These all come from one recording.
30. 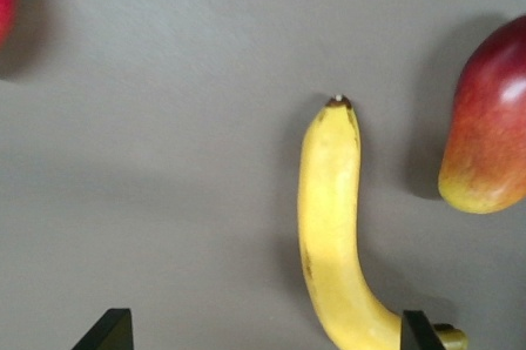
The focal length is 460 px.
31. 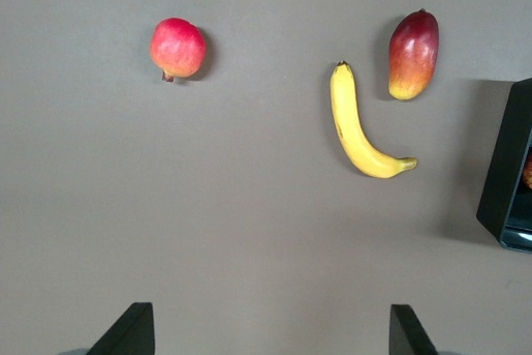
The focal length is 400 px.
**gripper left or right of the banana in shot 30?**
Left.

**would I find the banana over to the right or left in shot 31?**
Right.

